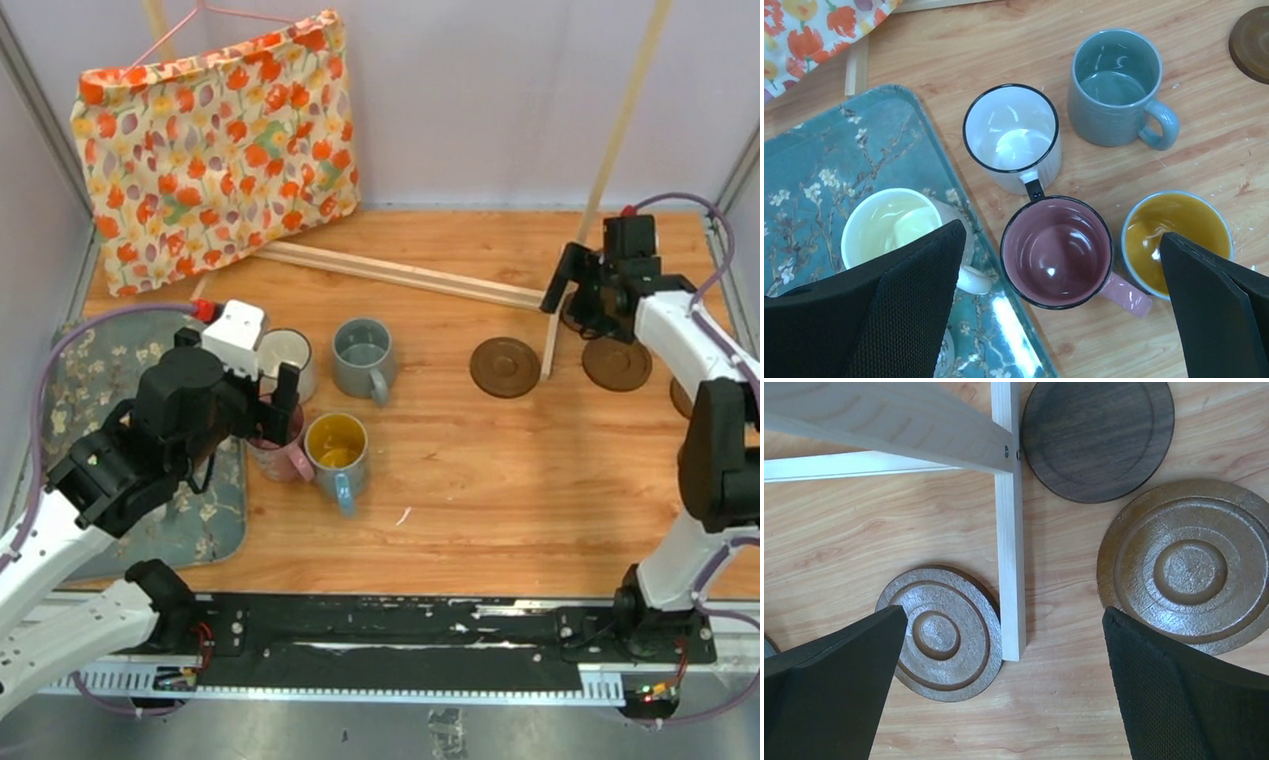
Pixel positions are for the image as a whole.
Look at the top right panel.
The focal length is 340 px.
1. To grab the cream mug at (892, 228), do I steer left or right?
left
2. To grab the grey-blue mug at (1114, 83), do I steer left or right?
right
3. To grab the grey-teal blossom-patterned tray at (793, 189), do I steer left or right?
left
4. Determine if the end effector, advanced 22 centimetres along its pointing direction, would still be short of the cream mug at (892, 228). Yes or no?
no
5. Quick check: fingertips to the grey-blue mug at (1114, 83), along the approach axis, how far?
29.0 centimetres
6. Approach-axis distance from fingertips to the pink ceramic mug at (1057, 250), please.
10.4 centimetres
